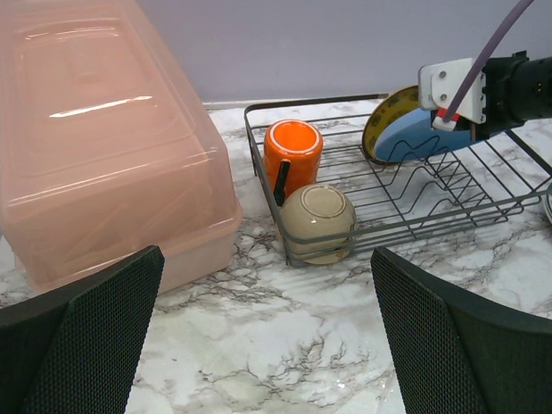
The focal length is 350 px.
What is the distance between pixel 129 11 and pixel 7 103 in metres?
0.227

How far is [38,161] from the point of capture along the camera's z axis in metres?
0.288

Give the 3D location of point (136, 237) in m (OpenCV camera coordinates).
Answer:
(-0.133, 0.030, 0.335)

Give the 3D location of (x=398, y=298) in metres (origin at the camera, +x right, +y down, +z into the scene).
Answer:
(0.042, 0.031, 0.118)

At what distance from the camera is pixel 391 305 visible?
0.413ft

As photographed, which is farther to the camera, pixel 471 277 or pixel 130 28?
pixel 471 277

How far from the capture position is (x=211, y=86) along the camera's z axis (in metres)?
0.689

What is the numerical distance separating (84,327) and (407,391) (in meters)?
0.098

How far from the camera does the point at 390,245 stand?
51.5 centimetres

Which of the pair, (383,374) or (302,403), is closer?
(302,403)

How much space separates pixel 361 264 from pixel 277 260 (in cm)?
11.9

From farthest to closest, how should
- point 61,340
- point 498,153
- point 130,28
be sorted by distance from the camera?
point 498,153, point 130,28, point 61,340

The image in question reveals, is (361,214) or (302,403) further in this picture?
(361,214)

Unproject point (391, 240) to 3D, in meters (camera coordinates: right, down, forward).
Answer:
(0.174, 0.050, 0.522)

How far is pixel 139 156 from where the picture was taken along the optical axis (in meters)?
0.302

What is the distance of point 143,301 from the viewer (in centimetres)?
13.1

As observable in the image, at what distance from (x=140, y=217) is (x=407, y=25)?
63.2cm

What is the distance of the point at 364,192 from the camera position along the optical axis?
0.581 meters

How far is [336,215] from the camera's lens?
1.417ft

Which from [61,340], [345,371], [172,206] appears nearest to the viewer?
[61,340]

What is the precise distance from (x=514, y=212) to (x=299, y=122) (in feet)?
1.303

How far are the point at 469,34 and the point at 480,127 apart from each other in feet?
1.627

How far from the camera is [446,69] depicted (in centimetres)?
31.1
